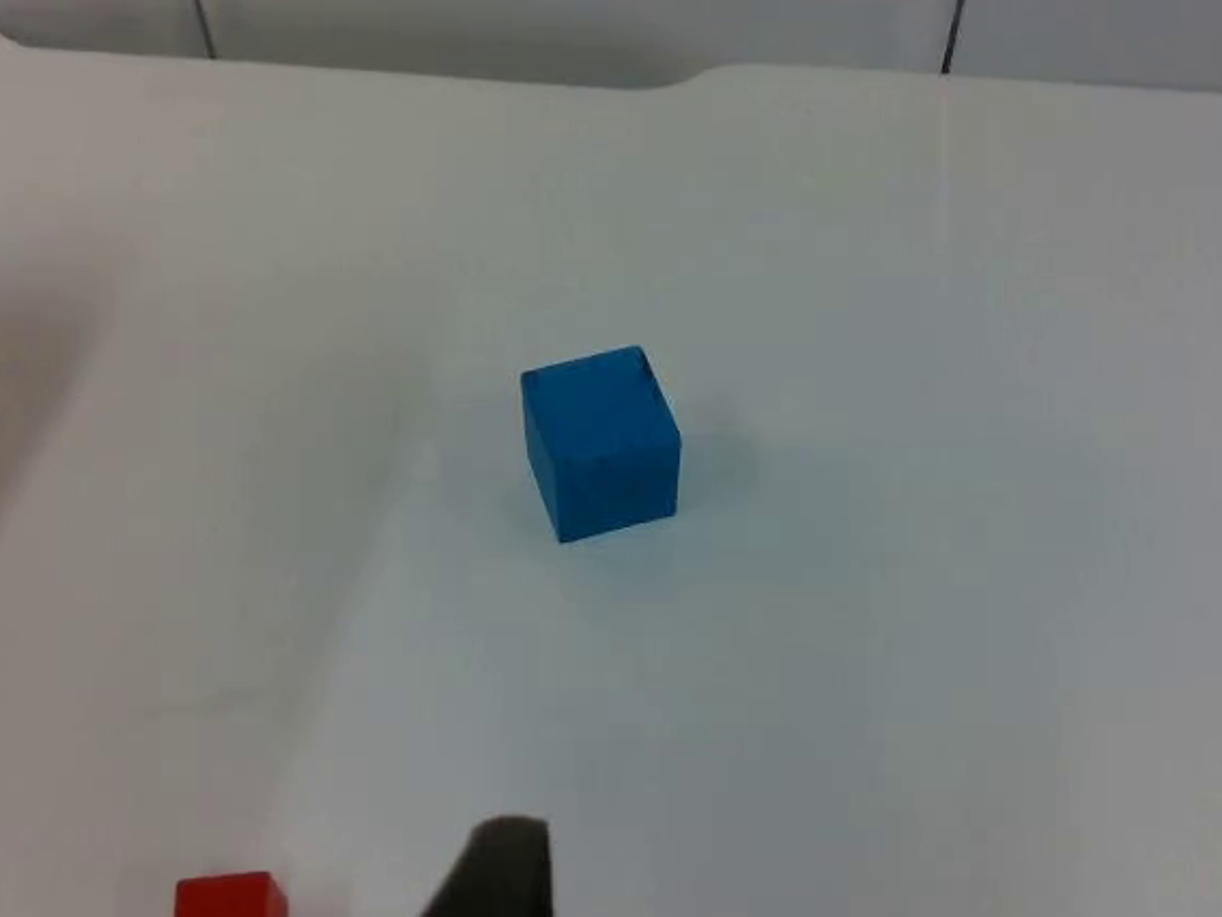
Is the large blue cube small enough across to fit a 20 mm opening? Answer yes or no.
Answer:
no
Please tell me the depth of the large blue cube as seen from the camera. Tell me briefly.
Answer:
480 mm, roughly.
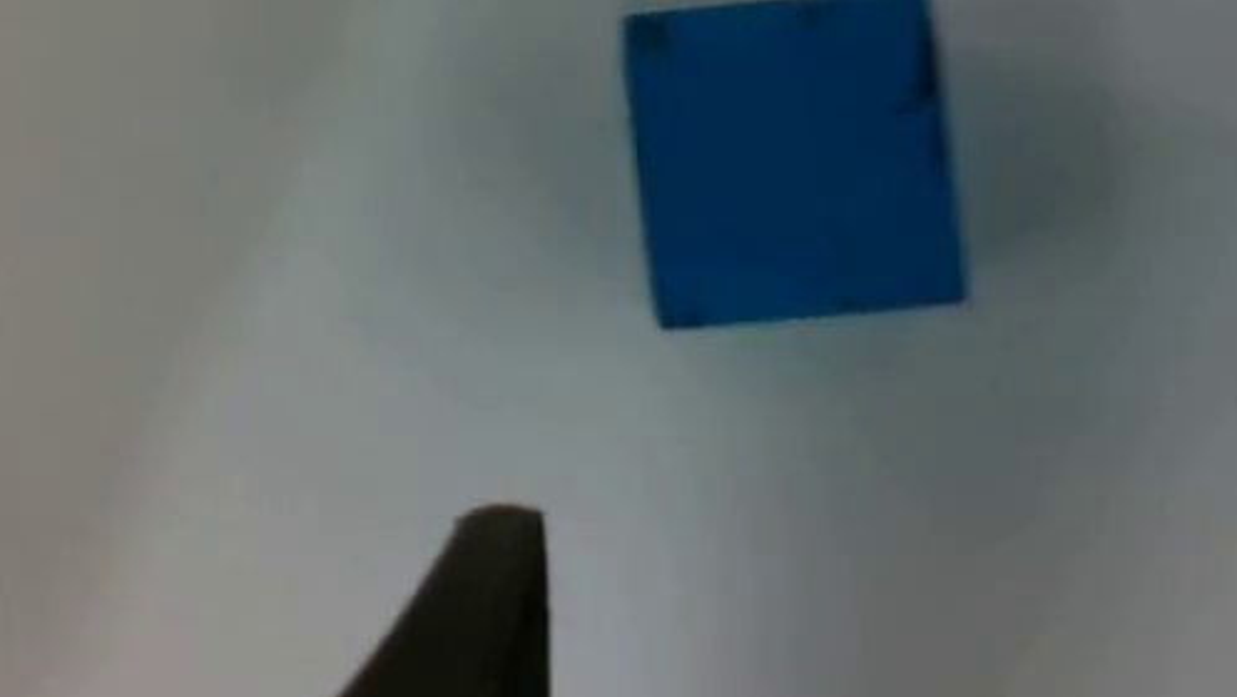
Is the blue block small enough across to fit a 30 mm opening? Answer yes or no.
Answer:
no
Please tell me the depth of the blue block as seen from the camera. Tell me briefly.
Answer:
232 mm, roughly.
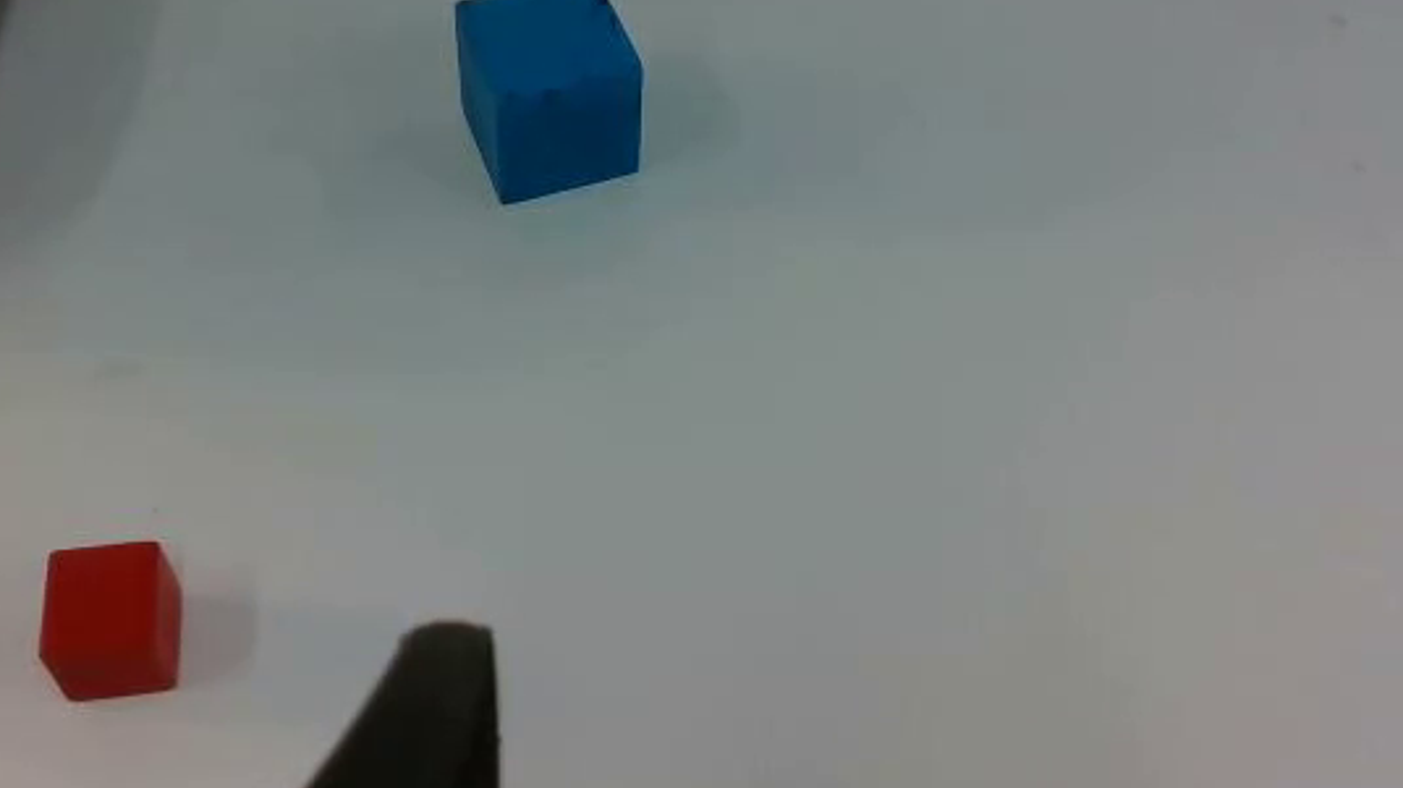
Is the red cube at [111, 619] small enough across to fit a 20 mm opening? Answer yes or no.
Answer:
no
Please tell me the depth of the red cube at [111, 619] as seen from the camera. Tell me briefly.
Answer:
400 mm, roughly.
